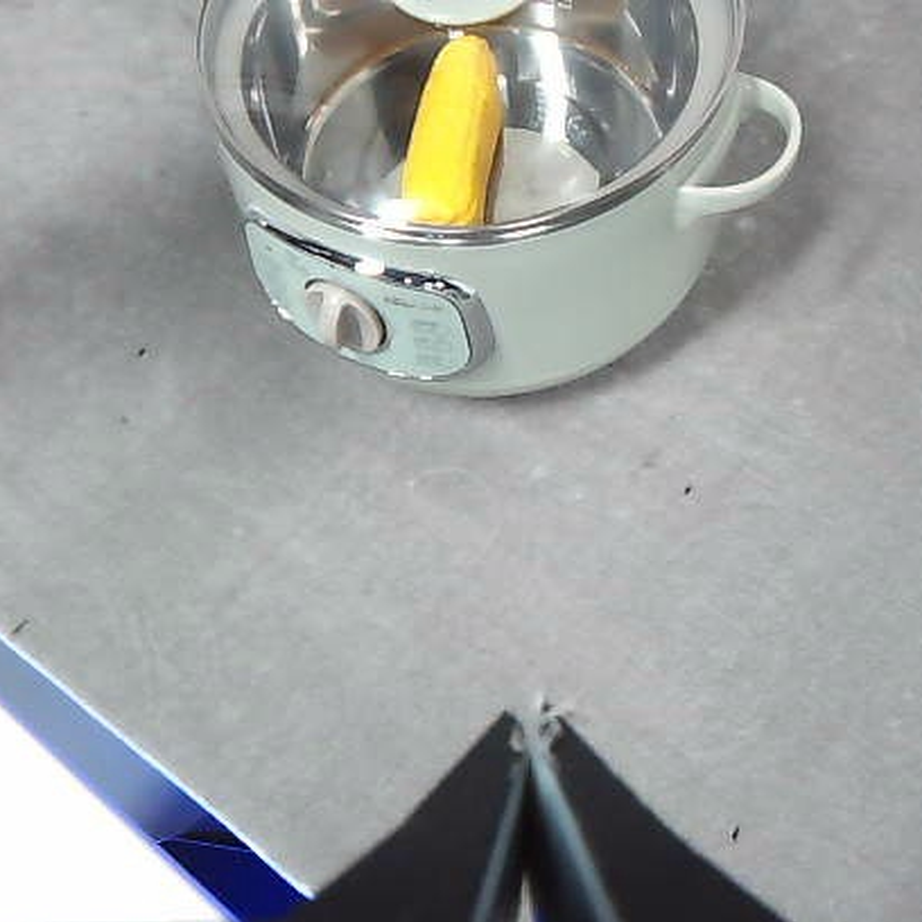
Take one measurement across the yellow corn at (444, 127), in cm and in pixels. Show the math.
True size ≈ 4.2 cm
Opposite edges: (414, 122), (496, 137)
Size in the image = √((496 − 414)² + (137 − 122)²) = 83 px
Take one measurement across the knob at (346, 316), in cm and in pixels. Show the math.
True size ≈ 3.1 cm
Opposite edges: (312, 316), (380, 316)
Size in the image = 380 − 312 = 68 px
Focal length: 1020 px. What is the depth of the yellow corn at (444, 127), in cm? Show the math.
Distance = focal length × true size / size in the image = 1020 × 4.2 / 83 = 51.6 cm
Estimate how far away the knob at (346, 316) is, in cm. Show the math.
Distance = focal length × true size / size in the image = 1020 × 3.1 / 68 = 46.5 cm
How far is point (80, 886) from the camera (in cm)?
44.0
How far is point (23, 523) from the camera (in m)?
0.511
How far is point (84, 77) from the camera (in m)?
0.628
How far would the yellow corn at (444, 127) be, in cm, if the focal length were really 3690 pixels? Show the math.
Distance = focal length × true size / size in the image = 3690 × 4.2 / 83 = 186.7 cm
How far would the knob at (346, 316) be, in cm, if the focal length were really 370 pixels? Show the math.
Distance = focal length × true size / size in the image = 370 × 3.1 / 68 = 16.9 cm
